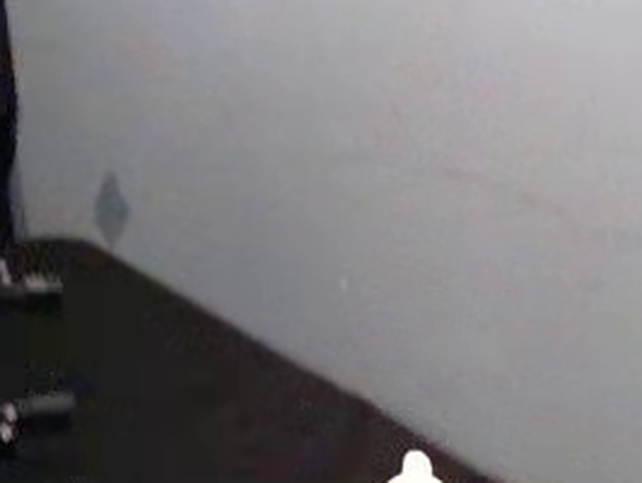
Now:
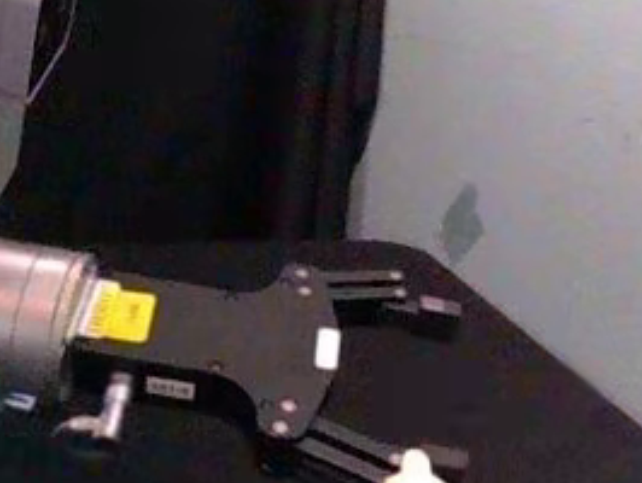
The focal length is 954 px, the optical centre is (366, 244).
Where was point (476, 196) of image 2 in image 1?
[118, 183]
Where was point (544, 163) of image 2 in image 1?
[164, 143]
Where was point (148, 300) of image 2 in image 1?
out of view
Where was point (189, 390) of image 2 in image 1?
out of view
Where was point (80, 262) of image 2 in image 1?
out of view
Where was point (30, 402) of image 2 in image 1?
out of view
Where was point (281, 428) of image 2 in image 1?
out of view
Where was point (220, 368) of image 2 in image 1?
out of view
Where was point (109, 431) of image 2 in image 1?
out of view
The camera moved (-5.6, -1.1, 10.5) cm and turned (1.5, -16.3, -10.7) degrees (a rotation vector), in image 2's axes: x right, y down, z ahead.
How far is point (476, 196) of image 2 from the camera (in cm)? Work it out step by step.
In image 1: (118, 183)
Lens distortion: small
Without the rotation = (118, 183) rotated by (-1.5, 16.3, 10.7) degrees = (406, 191)
Shift in x = 406 - 476 = -70 px
Pixels from centre = 406 - 366 = 40 px
Depth = (focal length · move right - pixels from centre · move ahead) / shift = (954 · (-5.6) - 40 · 10.5) / (-70) = (-5342.4 - 420) / (-70) = -5762.4 / (-70) = 82.3 cm
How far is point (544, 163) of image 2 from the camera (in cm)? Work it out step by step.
In image 1: (164, 143)
Lens distortion: small
Without the rotation = (164, 143) rotated by (-1.5, 16.3, 10.7) degrees = (457, 160)
Shift in x = 457 - 544 = -87 px
Pixels from centre = 457 - 366 = 91 px
Depth = (focal length · move right - pixels from centre · move ahead) / shift = (954 · (-5.6) - 91 · 10.5) / (-87) = (-5342.4 - 955.5) / (-87) = -6297.9 / (-87) = 72.4 cm
